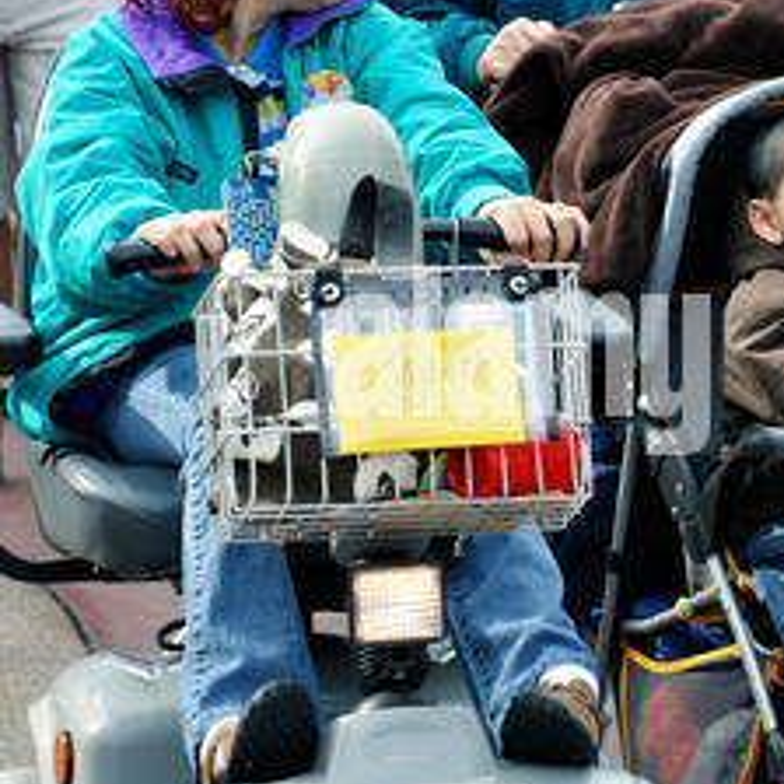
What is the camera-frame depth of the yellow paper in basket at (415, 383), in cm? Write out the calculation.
Edges: (331, 396), (518, 384)
True size across the line of sight ≈ 20.9 cm
Size in the image = √((518 - 331)² + (396 - 384)²) = 187 px
Focal length ≈ 5020 px
Distance = focal length × true size / size in the image = 5020 × 20.9 / 187 = 561.1 cm
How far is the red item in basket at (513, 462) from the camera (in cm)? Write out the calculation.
Edges: (445, 465), (583, 460)
True size across the line of sight ≈ 15.5 cm
Size in the image = √((583 - 445)² + (465 - 460)²) = 138 px
Distance = focal length × true size / size in the image = 5020 × 15.5 / 138 = 563.8 cm
